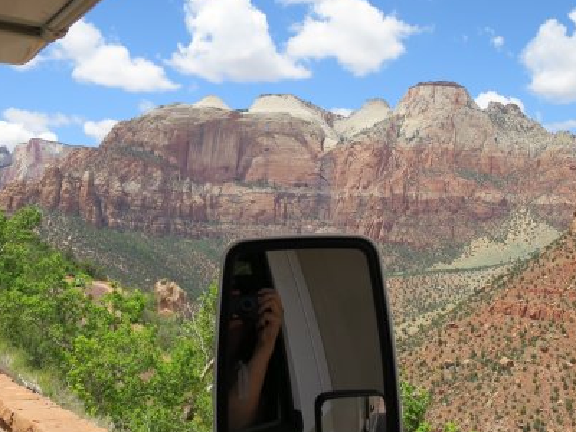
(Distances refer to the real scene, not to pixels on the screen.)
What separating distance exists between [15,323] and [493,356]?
45.2m

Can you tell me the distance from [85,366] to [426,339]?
51.3 meters

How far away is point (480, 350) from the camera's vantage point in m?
55.4

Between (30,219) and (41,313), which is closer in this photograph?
(41,313)

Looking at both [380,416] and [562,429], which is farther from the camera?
[562,429]

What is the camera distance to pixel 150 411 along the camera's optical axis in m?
10.1

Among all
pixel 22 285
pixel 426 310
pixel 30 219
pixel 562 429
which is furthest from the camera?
pixel 426 310

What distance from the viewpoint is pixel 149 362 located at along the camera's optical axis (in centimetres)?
1250

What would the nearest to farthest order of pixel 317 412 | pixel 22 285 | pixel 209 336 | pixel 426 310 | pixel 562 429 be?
pixel 317 412, pixel 209 336, pixel 22 285, pixel 562 429, pixel 426 310

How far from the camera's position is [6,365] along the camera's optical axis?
34.3 ft

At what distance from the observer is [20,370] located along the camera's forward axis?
35.3 feet

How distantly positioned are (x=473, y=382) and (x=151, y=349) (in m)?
41.6

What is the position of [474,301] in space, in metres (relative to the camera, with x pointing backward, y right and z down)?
(-64.89, 16.19, 7.42)

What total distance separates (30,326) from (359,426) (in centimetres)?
1420

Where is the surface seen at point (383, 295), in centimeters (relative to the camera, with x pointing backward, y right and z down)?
(-163, 21, 17)

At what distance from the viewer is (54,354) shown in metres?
14.5

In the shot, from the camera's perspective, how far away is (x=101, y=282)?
41993mm

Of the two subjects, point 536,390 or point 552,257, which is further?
point 552,257

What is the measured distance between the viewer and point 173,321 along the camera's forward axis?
21.6m

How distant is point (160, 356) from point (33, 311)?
3.34 metres

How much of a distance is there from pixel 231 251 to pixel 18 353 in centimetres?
1222

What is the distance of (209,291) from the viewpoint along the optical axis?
12.9m

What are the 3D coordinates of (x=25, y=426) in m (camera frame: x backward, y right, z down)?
(-5.69, -1.96, 1.57)
